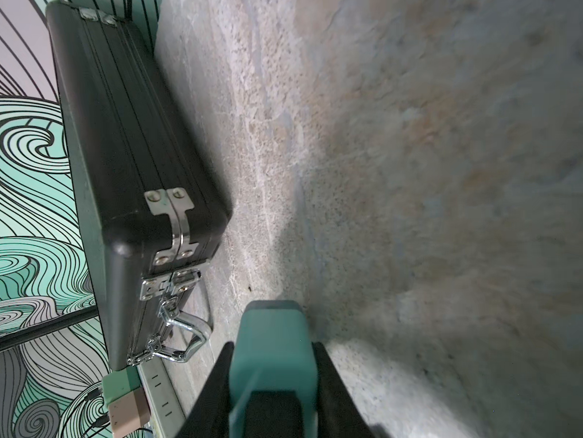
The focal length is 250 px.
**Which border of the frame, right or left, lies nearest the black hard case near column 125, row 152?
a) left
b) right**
a

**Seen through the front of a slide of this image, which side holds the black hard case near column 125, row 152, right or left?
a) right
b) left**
b

